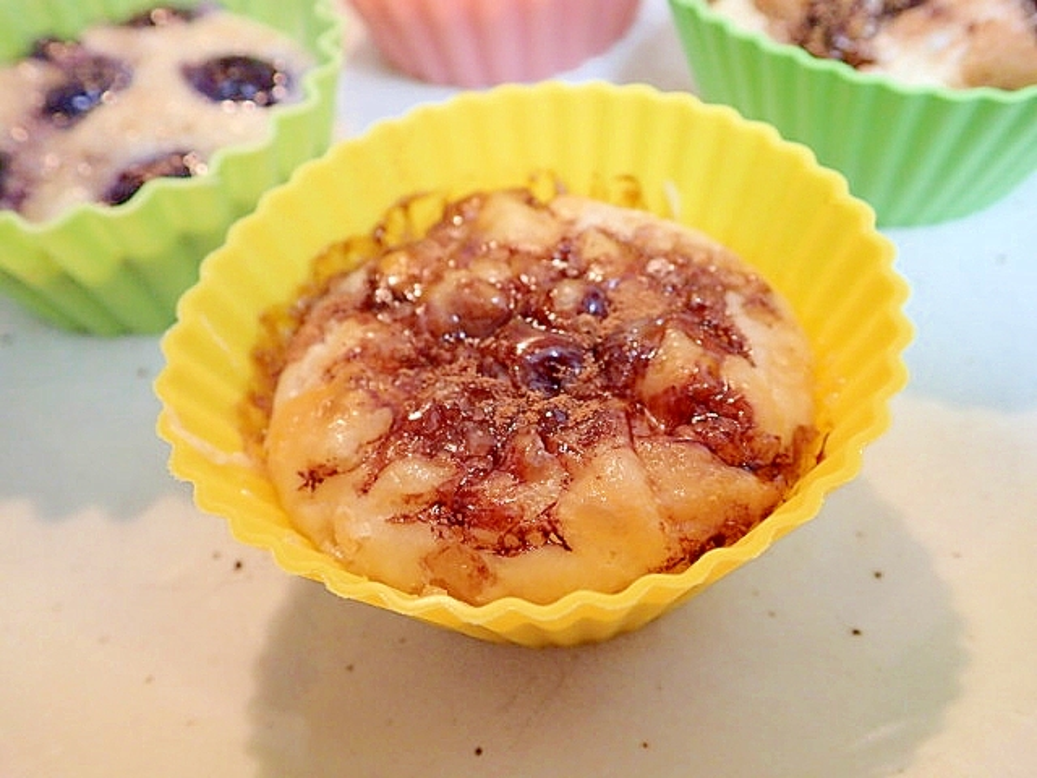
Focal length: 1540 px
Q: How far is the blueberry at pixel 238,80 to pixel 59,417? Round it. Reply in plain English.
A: Best guess: 5 centimeters.
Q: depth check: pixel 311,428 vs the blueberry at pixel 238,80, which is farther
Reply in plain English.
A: Farther: the blueberry at pixel 238,80
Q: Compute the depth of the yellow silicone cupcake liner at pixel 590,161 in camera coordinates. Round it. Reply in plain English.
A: It's roughly 17 centimeters from the lens.
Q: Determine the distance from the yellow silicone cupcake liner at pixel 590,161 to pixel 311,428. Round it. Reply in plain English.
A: Just about 5 centimeters.
